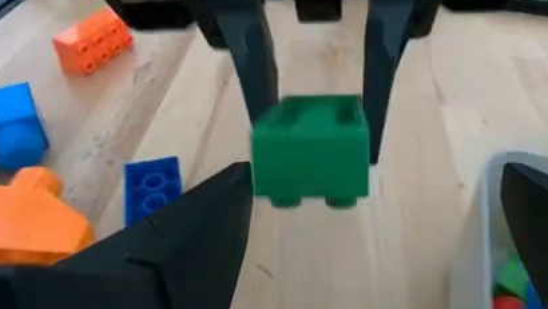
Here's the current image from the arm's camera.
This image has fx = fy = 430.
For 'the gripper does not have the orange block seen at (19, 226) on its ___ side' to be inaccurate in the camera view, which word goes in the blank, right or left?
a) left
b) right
a)
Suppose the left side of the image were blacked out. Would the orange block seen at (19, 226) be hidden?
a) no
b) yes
b)
